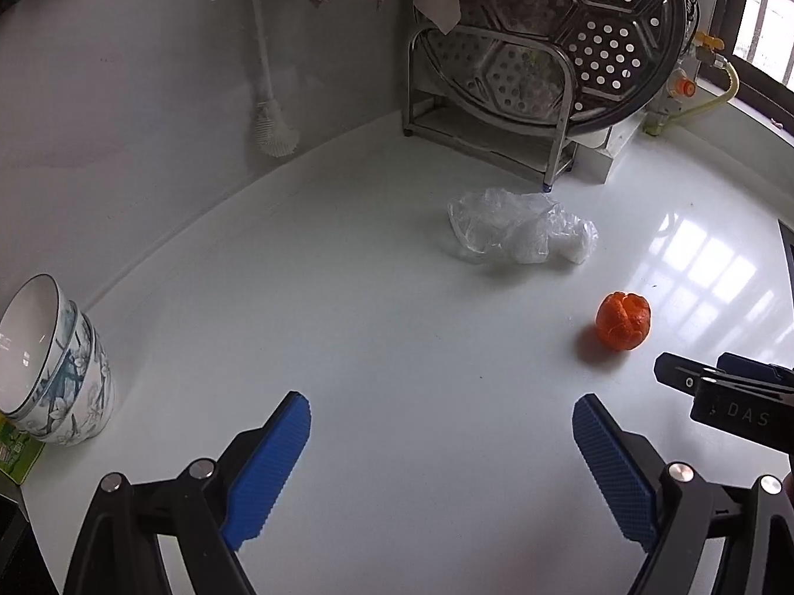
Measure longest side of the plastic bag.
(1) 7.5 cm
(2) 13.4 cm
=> (2)
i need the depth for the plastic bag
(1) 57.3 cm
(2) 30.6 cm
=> (2)
